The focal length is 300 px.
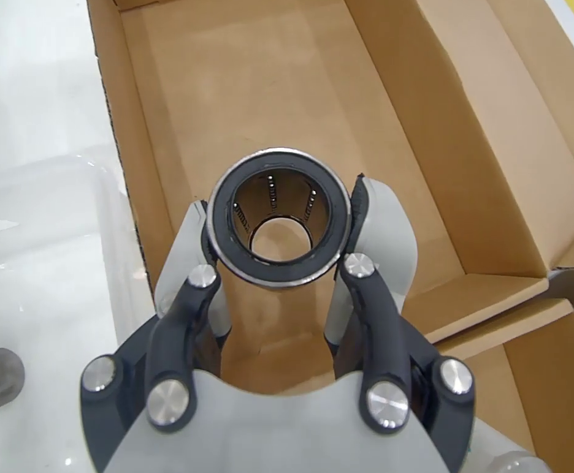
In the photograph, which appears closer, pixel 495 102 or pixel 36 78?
pixel 495 102

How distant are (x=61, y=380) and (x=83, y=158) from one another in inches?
6.21

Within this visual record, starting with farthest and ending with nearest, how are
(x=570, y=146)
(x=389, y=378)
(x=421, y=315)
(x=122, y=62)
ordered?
(x=570, y=146) → (x=122, y=62) → (x=421, y=315) → (x=389, y=378)

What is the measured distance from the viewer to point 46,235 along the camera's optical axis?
0.21m

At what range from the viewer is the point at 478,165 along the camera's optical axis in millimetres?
182

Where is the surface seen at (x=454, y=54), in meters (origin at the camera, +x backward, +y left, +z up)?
(-0.177, -0.112, 0.122)

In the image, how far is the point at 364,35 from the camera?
0.24 metres

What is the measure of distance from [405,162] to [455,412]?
0.20m

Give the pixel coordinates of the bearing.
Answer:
(276,189)

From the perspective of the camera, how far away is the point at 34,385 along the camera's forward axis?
200 millimetres

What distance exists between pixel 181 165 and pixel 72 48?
0.483 feet

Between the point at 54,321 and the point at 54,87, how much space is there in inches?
7.21

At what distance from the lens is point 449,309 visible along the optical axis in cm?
17.3

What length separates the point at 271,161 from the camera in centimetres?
10.9

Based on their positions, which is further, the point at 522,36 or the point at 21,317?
the point at 522,36

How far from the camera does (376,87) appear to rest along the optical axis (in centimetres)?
23.7

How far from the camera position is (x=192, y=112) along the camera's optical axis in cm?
22.3

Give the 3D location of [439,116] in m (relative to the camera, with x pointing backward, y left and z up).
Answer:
(-0.197, -0.108, 0.086)
